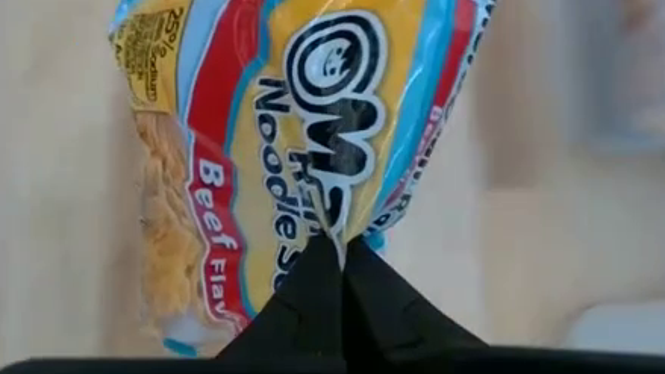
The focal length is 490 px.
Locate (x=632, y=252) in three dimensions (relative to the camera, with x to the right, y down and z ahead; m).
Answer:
(0.149, 0.033, 0.263)

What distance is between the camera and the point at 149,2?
4.54 inches

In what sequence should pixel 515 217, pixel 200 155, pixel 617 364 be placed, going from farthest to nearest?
pixel 515 217
pixel 200 155
pixel 617 364

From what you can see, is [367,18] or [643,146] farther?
[643,146]

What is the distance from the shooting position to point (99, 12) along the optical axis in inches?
8.85

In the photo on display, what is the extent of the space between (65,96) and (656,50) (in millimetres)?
269

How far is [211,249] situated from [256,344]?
67 millimetres

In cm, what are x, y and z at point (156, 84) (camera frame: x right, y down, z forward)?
(-4.3, -2.5, 11.5)

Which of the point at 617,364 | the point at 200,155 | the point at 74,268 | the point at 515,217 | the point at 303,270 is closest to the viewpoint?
the point at 617,364

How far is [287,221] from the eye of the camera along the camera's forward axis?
110 mm

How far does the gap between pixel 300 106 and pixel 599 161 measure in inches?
8.71

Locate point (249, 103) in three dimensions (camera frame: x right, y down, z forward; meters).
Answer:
(-0.019, -0.018, 0.106)

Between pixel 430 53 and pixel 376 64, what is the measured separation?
0.034 feet

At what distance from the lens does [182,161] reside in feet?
0.390

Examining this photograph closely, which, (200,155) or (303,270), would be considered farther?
(200,155)

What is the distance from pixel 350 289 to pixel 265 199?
3.9cm

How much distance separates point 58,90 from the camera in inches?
8.48

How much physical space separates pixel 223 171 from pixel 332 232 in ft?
0.112

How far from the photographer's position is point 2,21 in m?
0.214

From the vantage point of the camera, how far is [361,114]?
9.5 centimetres

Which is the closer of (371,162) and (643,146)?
(371,162)

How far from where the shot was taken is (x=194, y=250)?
0.127 meters

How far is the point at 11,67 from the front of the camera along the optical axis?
212 millimetres
